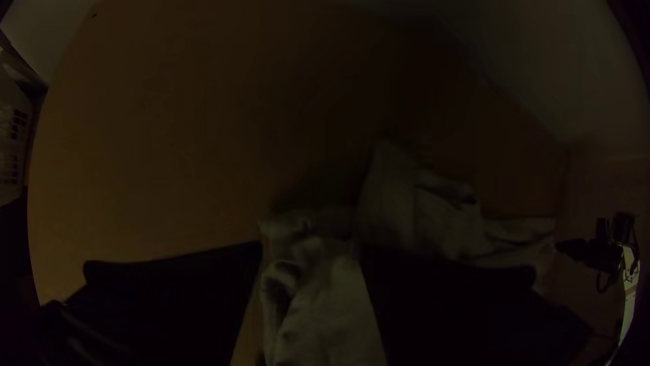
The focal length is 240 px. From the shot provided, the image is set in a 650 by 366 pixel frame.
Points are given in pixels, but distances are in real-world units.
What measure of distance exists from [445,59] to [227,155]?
0.316 m

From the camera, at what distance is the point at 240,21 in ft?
0.643

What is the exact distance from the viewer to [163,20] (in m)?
0.174

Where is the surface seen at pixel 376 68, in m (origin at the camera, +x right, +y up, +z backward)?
(0.072, 0.128, -0.226)

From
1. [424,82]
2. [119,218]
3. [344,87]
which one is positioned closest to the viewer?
[119,218]

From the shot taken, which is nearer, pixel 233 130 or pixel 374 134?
pixel 233 130

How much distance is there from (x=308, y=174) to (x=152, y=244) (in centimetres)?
14.7

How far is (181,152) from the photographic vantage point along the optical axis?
172 mm

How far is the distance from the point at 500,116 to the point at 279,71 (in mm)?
368

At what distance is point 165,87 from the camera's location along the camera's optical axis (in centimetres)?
17.2

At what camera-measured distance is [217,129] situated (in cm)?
18.1

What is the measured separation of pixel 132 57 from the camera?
0.163 meters

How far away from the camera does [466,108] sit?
10.24 inches

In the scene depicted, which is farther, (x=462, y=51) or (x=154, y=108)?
(x=462, y=51)

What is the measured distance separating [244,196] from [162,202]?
0.071 m

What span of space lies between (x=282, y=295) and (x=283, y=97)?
162 mm

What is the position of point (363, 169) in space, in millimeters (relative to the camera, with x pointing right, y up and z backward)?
(49, 15, -210)

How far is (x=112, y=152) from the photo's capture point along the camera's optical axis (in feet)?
0.505

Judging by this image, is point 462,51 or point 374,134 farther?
point 462,51

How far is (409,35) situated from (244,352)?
1.333 feet

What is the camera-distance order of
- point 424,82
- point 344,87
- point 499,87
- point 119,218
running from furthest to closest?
1. point 499,87
2. point 424,82
3. point 344,87
4. point 119,218

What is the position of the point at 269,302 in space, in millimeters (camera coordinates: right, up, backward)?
(-26, -76, -137)

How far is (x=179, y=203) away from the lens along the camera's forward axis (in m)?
0.168
